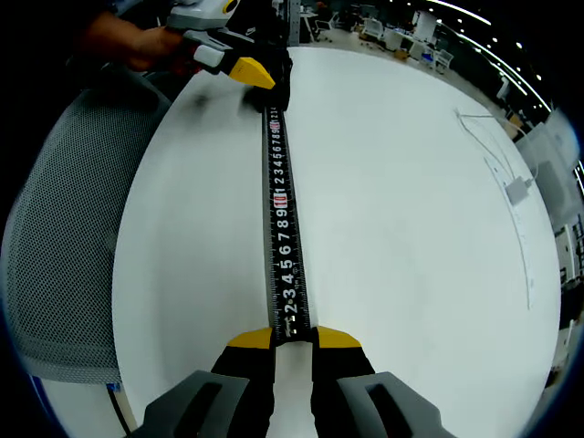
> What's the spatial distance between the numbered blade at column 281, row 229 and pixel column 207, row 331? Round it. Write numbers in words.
nine centimetres
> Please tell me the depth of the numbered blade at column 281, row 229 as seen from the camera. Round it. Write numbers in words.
thirteen centimetres
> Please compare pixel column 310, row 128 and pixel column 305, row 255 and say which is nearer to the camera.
pixel column 305, row 255
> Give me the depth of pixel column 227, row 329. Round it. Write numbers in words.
twelve centimetres
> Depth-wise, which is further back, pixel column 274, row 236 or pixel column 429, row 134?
pixel column 429, row 134
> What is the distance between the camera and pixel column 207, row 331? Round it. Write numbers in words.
twelve centimetres
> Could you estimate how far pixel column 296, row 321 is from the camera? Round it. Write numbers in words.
eleven centimetres
